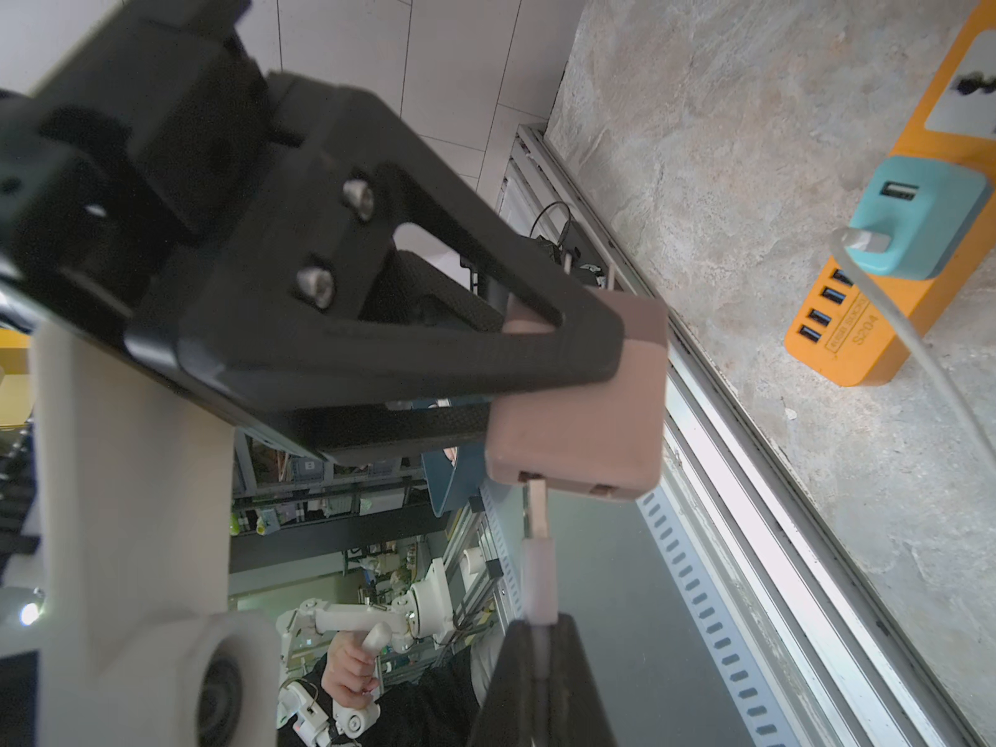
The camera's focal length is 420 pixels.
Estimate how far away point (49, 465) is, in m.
0.072
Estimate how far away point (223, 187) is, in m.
0.080
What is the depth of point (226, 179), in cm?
8.0
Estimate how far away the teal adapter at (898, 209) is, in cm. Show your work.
Physical size ~ 4.6 cm
Opposite edges: (864, 192), (961, 240)
Size in the image = sqrt((961 - 864)**2 + (240 - 192)**2) = 108 px
Depth = focal length * physical size / size in the image = 420 * 4.6 / 108 = 17.9 cm
